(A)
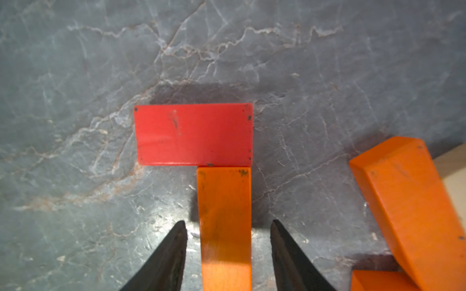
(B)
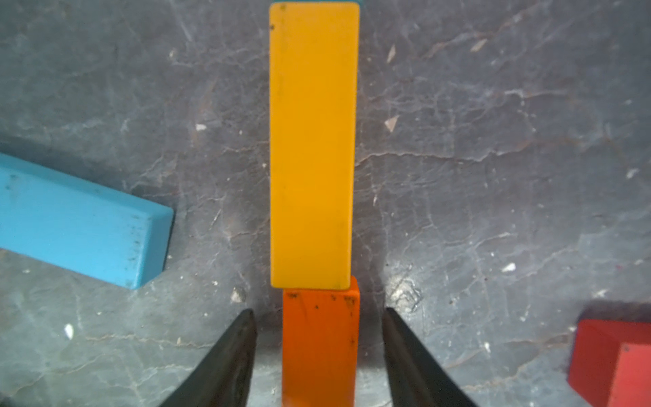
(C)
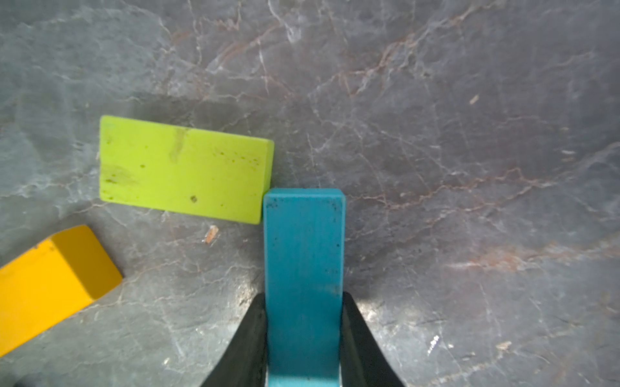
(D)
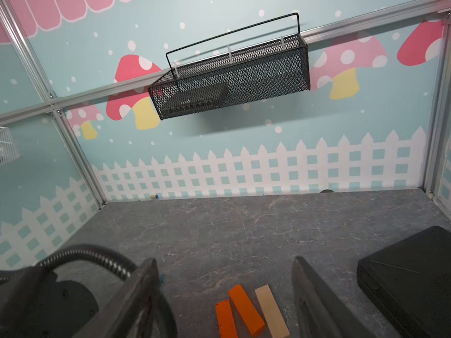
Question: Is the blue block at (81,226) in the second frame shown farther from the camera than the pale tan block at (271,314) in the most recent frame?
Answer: No

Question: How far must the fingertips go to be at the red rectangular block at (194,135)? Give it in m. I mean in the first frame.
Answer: 0.06

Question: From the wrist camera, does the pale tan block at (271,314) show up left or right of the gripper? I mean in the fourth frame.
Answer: right

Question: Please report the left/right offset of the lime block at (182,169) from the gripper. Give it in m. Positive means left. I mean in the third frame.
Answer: +0.05

